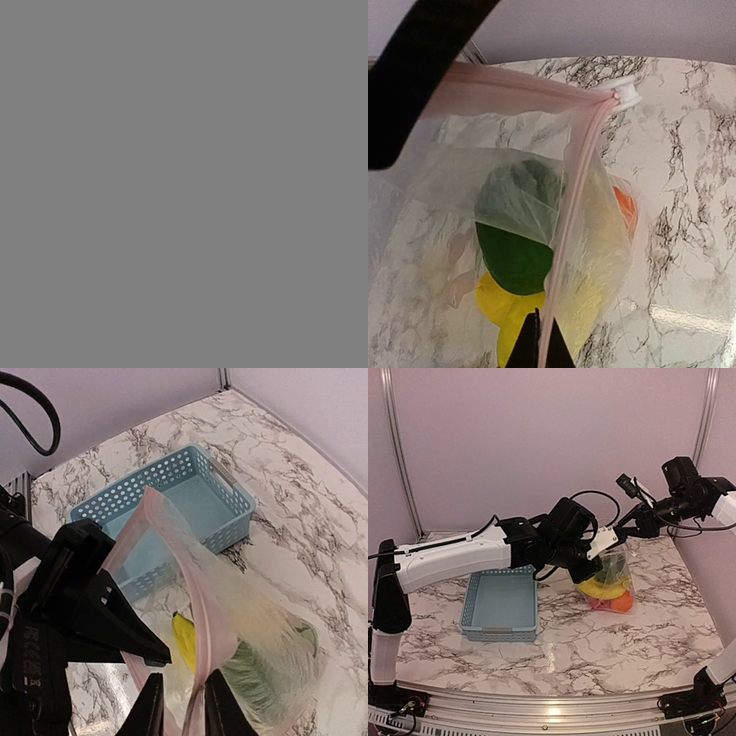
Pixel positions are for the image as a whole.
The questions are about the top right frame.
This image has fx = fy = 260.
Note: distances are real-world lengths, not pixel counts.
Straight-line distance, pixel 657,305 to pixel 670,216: 11.1 centimetres.
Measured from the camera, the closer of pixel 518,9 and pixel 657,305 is pixel 657,305.
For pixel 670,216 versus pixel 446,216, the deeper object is pixel 446,216.
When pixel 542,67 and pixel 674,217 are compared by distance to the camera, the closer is pixel 674,217.
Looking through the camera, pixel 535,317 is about 8.4 centimetres away.
